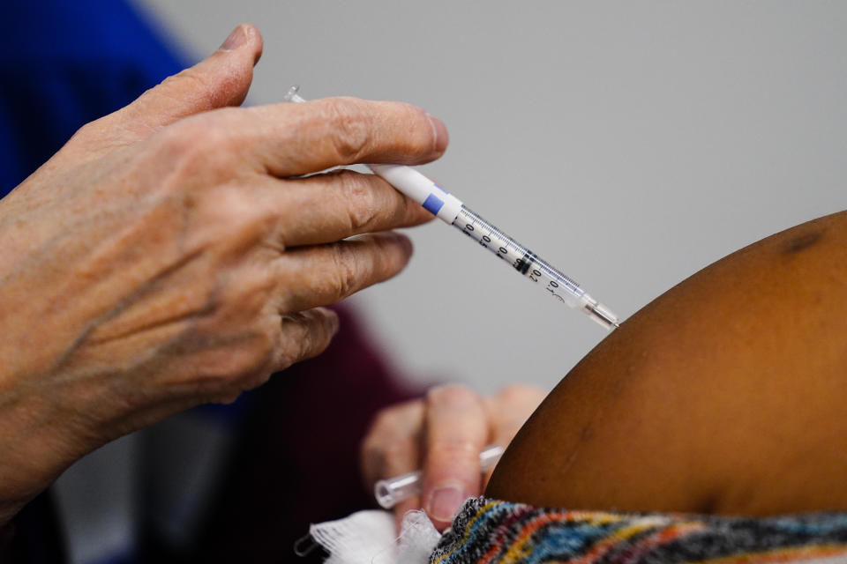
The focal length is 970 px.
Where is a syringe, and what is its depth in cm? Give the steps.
Location: (487, 234)
Edge pixels: (286, 94), (617, 324)
Span in pixels = √((617 - 286)² + (324 - 94)²) = 403 px
Physical span ≈ 11.5 cm
Depth = focal length · physical span / span in pixels = 970 · 11.5 / 403 = 27.7 cm
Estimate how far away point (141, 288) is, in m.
0.22
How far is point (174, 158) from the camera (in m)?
0.22
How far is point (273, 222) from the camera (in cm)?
22.8
